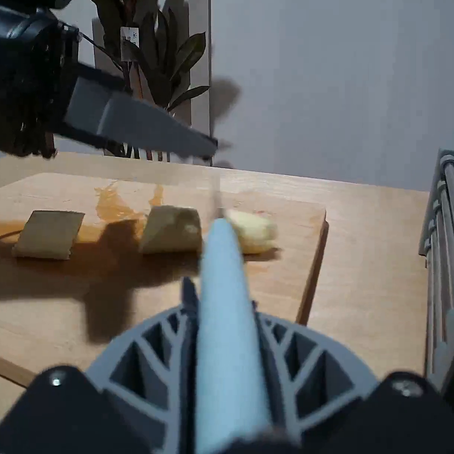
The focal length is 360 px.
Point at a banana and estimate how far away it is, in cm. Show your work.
Location: (46, 235)
Opposite edges: (46, 259), (50, 210)
Apparent size = √((50 − 46)² + (259 − 210)²) = 49 px
True size ≈ 3.4 cm
Distance = focal length × true size / apparent size = 360 × 3.4 / 49 = 25.0 cm
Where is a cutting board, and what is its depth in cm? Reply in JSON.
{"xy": [51, 308], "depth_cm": 20.0}
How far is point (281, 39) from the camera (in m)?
1.477
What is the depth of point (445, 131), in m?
1.203
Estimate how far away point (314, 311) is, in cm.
22.6
